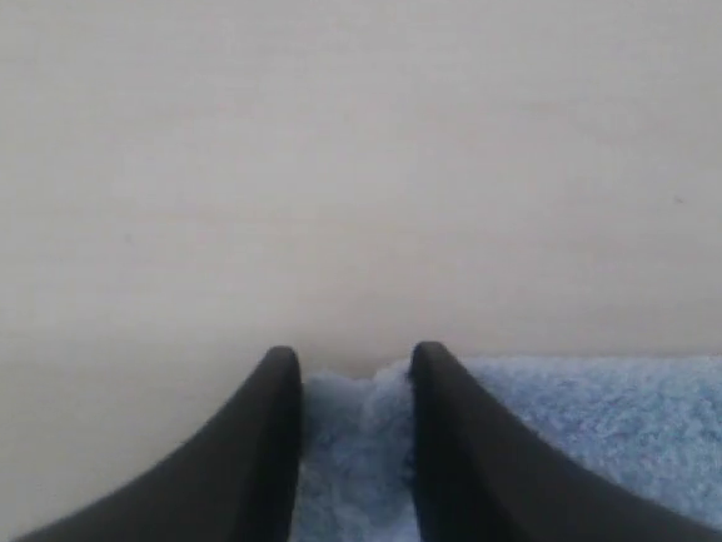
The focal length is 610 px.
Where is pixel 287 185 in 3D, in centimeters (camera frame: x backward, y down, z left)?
(-14.3, -2.0, 1.7)

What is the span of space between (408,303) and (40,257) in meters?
0.09

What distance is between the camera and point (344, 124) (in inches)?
5.59

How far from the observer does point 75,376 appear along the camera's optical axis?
0.14 m

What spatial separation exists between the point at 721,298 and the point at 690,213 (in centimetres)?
1.9

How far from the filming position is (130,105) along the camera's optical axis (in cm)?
14.7

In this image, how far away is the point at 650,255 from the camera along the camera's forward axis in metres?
0.13

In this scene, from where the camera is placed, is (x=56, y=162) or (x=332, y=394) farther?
(x=56, y=162)

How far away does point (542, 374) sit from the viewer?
0.13 metres

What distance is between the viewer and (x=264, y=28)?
5.70 inches

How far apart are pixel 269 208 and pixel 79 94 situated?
5.5cm

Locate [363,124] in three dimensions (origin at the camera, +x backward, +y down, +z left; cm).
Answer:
(-14.1, -3.4, -0.1)

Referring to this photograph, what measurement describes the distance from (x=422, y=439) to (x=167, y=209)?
81mm

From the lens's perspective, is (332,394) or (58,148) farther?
(58,148)

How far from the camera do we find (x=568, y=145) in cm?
13.6

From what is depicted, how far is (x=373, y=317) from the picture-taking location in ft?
0.46
